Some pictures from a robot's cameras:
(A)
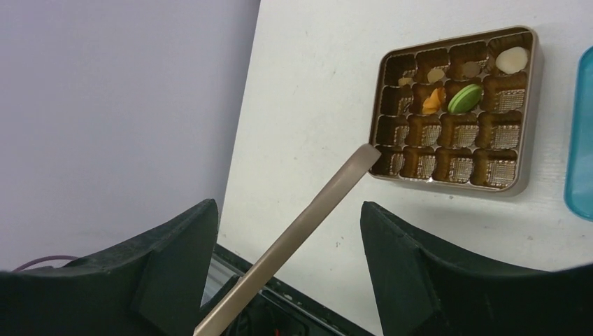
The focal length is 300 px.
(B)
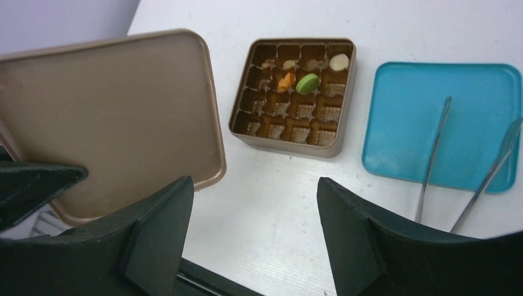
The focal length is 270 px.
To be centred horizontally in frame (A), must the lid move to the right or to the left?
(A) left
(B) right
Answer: A
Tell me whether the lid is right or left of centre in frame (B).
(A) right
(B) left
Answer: B
